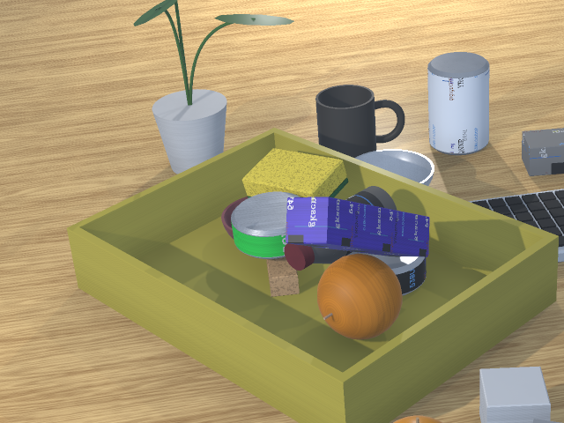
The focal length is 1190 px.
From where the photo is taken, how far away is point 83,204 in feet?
4.74

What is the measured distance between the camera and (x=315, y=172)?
4.227ft

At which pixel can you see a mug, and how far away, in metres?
(354, 121), 1.441 metres

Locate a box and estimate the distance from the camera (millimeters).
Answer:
(282, 278), 1221 millimeters

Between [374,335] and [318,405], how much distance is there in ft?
0.43

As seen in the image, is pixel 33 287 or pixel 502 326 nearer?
pixel 502 326

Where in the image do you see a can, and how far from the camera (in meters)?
(262, 225), 1.225 meters

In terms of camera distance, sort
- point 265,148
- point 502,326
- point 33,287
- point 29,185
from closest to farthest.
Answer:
point 502,326
point 33,287
point 265,148
point 29,185

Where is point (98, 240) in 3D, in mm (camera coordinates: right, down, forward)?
(-188, 29, 1218)

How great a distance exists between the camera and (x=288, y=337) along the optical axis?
1168 millimetres

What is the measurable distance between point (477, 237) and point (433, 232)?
0.06 meters

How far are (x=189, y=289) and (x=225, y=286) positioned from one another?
13.5 centimetres

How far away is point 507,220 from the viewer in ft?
3.90

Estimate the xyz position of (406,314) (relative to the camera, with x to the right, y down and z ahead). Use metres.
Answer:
(0.124, 0.102, 1.186)

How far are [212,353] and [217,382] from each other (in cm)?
2.7

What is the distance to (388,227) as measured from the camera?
1122 millimetres

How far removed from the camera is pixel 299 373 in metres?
1.03

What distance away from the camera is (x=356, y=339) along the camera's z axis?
115.5cm

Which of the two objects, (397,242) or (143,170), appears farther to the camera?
(143,170)

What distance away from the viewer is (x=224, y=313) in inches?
42.68
